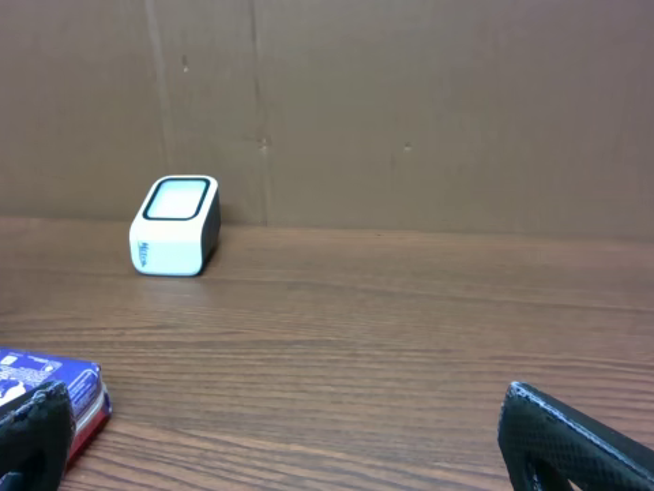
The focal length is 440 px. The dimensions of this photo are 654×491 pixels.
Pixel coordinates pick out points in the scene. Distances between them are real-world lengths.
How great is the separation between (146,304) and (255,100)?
11.98 inches

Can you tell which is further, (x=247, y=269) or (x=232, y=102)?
(x=232, y=102)

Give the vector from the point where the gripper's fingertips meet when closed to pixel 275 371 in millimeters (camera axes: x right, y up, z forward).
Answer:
(-34, -72, 278)

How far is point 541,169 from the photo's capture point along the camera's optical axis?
58.2 centimetres

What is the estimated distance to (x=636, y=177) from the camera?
57.3 cm

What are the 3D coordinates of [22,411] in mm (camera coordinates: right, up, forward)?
(-54, -30, 74)

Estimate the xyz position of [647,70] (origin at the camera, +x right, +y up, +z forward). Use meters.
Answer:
(0.355, 0.195, 0.526)

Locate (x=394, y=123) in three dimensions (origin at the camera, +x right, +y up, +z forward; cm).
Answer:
(8.5, 15.7, 57.9)

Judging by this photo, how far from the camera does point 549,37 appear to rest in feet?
1.71

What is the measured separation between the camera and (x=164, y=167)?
0.64 meters

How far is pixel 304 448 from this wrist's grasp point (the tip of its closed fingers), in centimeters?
23.4

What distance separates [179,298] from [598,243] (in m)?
0.53

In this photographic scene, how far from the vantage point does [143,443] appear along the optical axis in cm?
30.1

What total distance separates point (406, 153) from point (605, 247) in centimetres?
27.3

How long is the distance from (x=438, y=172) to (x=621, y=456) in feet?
1.82

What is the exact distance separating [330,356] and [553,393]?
17.5 centimetres

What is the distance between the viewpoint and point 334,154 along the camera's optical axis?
0.60m

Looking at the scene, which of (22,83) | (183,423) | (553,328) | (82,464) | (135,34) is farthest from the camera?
(22,83)

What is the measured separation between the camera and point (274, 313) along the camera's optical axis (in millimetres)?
452

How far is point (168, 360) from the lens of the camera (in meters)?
0.38

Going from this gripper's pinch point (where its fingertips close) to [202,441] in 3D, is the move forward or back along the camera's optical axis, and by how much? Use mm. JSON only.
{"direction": "forward", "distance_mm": 211}

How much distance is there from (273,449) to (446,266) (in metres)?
0.32

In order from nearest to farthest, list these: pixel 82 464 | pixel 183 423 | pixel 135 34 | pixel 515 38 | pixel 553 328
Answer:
1. pixel 82 464
2. pixel 183 423
3. pixel 553 328
4. pixel 515 38
5. pixel 135 34

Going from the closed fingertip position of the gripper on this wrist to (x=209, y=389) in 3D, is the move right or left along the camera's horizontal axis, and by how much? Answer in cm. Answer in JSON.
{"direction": "left", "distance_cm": 8.6}

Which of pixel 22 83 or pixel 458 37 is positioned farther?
pixel 22 83

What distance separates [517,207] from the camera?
606mm

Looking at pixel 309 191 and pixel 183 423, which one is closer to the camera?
pixel 183 423
